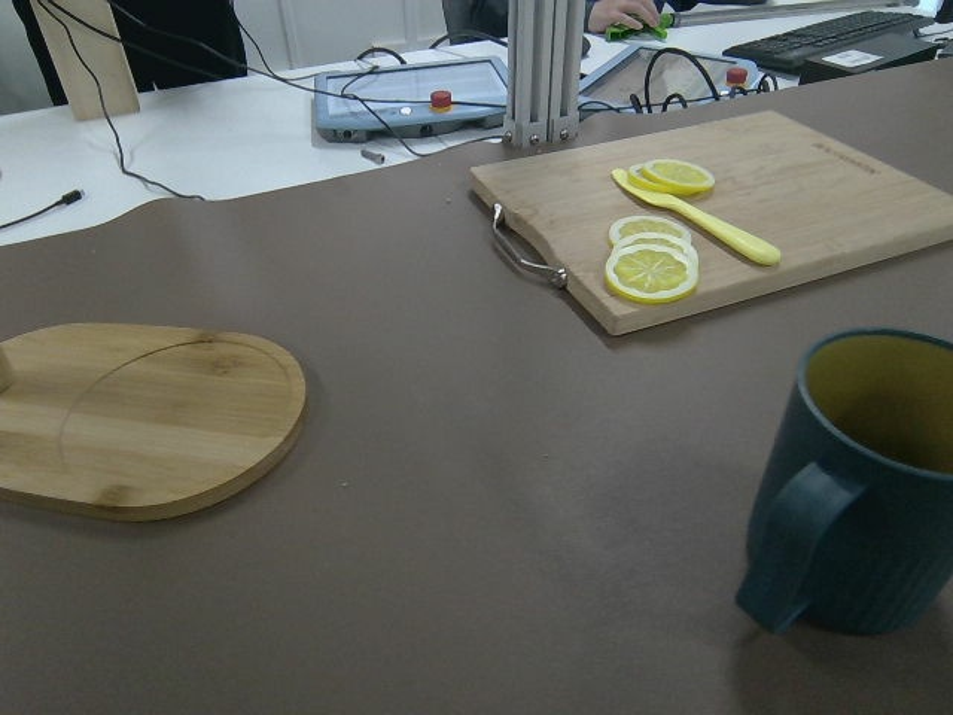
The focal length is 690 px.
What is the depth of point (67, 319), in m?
0.46
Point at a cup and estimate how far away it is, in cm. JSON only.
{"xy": [852, 514], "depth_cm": 24.0}
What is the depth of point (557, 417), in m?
0.38
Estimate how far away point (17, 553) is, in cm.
31.9
